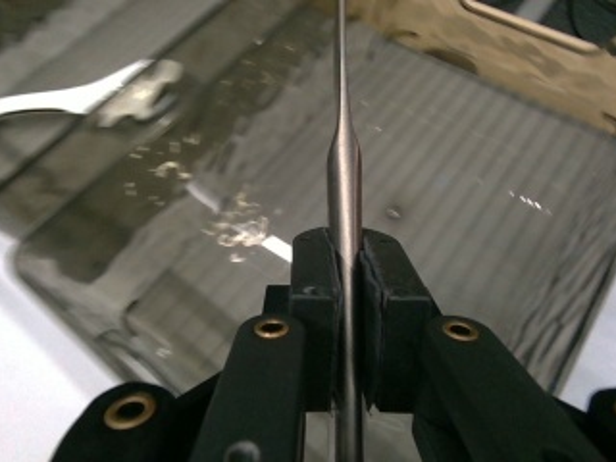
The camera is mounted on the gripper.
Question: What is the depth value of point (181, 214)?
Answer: 221 millimetres.

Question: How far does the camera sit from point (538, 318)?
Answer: 181 millimetres.

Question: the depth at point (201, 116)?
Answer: 250 millimetres.

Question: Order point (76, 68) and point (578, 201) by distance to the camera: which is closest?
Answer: Point (578, 201).

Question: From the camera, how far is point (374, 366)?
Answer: 78 millimetres.

